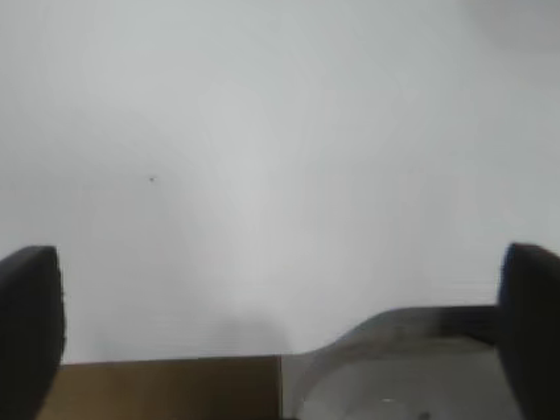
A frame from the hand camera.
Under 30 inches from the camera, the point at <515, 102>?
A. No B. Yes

B.

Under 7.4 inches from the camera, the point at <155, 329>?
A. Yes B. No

B.

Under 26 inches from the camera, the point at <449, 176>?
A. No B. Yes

B.

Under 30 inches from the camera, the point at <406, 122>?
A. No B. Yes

B.

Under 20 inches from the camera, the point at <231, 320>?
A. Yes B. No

A.

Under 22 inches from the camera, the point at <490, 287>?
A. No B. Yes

B.

